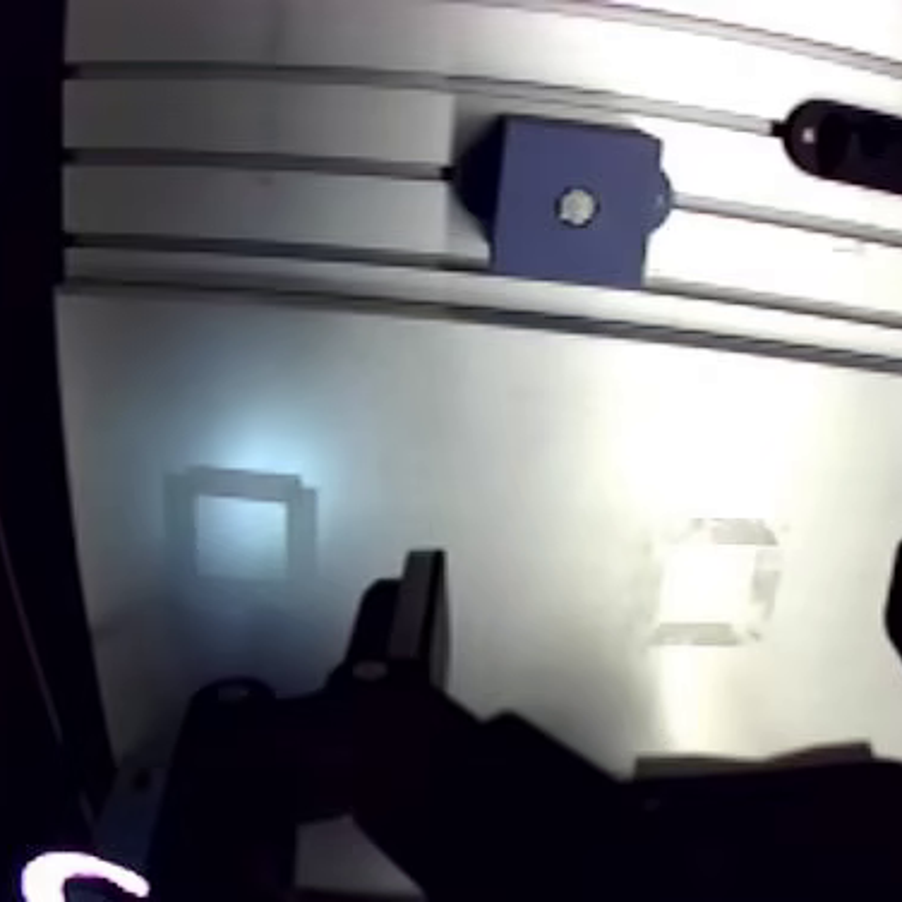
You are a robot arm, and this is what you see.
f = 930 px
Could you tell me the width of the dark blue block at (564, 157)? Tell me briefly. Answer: 3.1 in, roughly.
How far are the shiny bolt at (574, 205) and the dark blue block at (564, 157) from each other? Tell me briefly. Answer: About 1.0 in apart.
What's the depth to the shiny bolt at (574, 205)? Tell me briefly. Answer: Estimated at 16.8 in.
